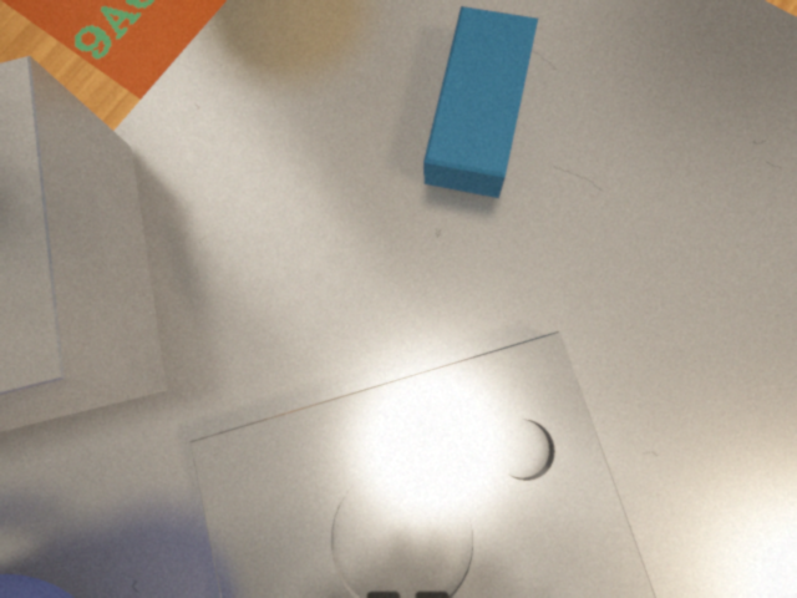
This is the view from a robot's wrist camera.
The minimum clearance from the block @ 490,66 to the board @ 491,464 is 2 in.
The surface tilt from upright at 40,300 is 90 deg.
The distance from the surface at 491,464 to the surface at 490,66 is 5 in.
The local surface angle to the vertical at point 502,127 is 90 deg.
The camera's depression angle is 77 deg.
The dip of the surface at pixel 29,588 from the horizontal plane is 86 deg.
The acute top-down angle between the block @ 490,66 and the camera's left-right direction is 77 deg.
